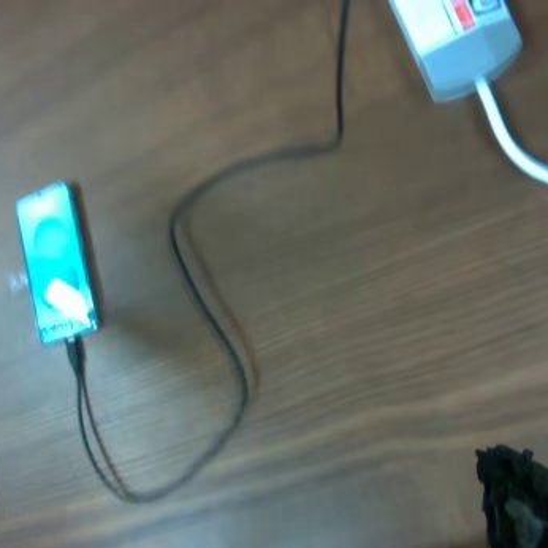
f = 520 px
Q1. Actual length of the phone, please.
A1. That's around 5.9 inches.

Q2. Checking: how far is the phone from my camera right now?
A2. Approximately 19.7 inches.

